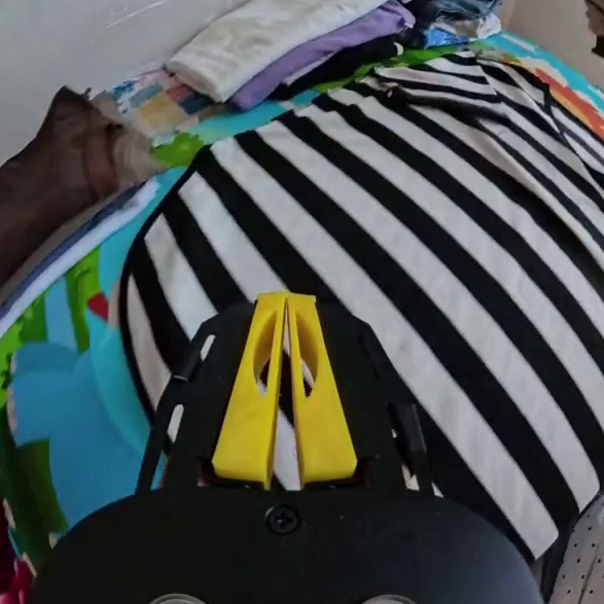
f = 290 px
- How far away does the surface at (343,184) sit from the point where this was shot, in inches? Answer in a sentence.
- In camera coordinates, the surface at (343,184) has a depth of 16.8 in.
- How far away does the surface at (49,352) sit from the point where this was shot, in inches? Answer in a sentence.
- In camera coordinates, the surface at (49,352) has a depth of 14.5 in.
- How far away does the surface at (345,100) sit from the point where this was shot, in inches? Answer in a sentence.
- In camera coordinates, the surface at (345,100) has a depth of 19.5 in.
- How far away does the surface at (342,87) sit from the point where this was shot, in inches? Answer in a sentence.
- In camera coordinates, the surface at (342,87) has a depth of 20.1 in.
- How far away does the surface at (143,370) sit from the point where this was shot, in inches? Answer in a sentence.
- In camera coordinates, the surface at (143,370) has a depth of 13.5 in.
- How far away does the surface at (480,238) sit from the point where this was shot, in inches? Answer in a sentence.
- In camera coordinates, the surface at (480,238) has a depth of 14.8 in.
